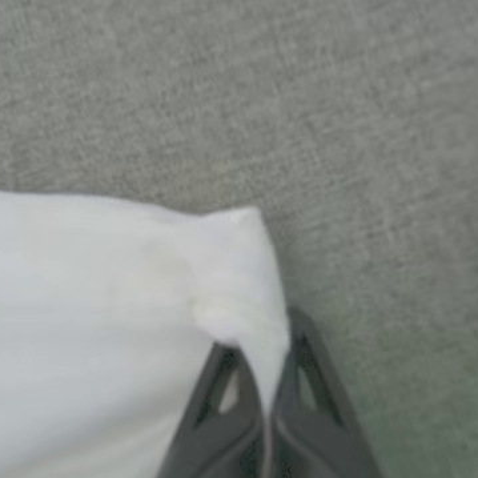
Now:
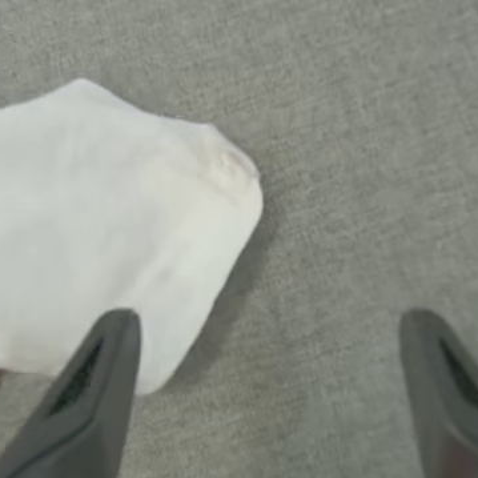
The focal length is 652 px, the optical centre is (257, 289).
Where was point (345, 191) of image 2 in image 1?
[369, 353]
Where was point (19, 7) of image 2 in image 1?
out of view
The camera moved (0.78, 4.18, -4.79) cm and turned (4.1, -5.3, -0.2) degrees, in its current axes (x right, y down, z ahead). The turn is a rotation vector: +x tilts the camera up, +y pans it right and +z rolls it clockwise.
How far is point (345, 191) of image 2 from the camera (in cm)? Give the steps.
Same point in image 1: (369, 353)
Lens distortion: small
Without the rotation = (369, 353) rotated by (-4.1, 5.3, 0.2) degrees = (433, 403)
Shift in y = 403 − 191 = 212 px
Pixels from centre = 403 − 289 = 114 px
Depth = (focal length × move down − pixels from centre × move ahead) / shift = (652 × 4.18 − 114 × (-4.79)) / 212 = (2725.36 − (-546.06)) / 212 = 3271.42 / 212 = 15.4 cm
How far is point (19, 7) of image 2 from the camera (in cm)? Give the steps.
Same point in image 1: out of view, so can't triangulate
Depth by eye ≈ 18.9 cm
